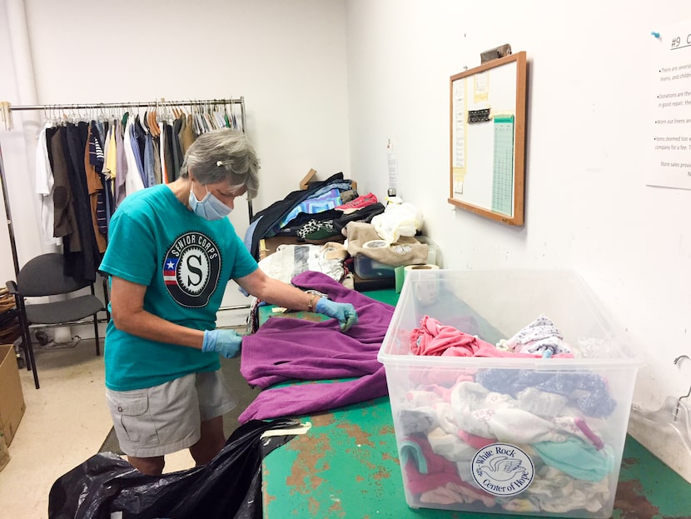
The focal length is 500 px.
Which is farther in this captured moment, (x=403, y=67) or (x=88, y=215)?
(x=88, y=215)

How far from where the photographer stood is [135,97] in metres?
4.00

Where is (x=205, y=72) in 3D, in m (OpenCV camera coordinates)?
(-1.13, -1.50, 4.05)

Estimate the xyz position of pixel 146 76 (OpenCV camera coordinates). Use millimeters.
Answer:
(-1575, -1447, 3988)

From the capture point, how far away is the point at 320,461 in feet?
3.36

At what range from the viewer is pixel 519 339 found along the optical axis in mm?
1131

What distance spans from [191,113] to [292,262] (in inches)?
79.3

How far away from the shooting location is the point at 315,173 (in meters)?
4.35

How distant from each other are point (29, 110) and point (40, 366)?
1899 mm

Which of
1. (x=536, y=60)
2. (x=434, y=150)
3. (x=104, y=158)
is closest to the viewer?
(x=536, y=60)

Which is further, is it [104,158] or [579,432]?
[104,158]

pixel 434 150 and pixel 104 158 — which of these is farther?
pixel 104 158

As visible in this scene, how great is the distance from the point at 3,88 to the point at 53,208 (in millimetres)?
1090

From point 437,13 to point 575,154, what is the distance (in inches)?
41.5

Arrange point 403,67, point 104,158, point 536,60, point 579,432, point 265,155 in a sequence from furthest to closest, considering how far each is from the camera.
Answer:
point 265,155 → point 104,158 → point 403,67 → point 536,60 → point 579,432

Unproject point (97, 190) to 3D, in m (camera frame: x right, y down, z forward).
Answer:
(-1.76, -0.49, 3.58)

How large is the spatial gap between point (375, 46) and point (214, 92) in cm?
164

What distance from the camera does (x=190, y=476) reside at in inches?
46.9

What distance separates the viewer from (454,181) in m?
1.78

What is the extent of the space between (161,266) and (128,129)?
2.50 metres

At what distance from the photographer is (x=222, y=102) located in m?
3.82

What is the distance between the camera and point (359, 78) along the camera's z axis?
143 inches

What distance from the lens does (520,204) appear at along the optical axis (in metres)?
1.34
